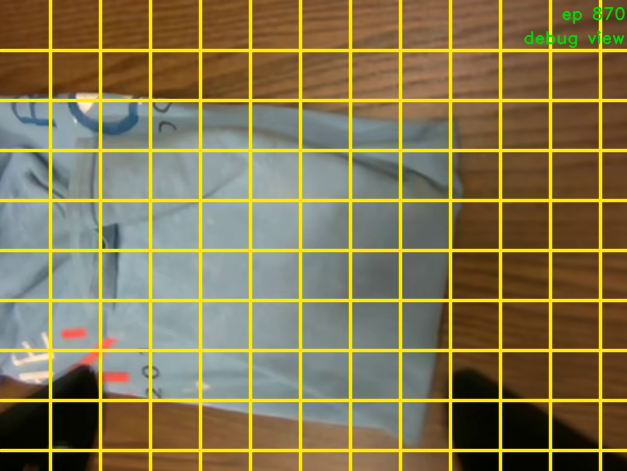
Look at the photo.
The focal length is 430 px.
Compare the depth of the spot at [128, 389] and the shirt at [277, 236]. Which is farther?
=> spot at [128, 389]
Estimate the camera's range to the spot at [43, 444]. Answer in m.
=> 0.069
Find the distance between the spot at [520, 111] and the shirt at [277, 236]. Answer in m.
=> 0.146
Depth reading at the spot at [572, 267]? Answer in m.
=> 0.232
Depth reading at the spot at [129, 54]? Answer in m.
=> 0.263
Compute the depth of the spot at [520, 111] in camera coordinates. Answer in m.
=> 0.223
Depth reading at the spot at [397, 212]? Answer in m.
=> 0.246
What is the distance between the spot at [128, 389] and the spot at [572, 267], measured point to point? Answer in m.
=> 0.299
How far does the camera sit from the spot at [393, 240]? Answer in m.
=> 0.249
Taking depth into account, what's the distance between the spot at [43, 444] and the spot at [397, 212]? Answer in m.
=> 0.206
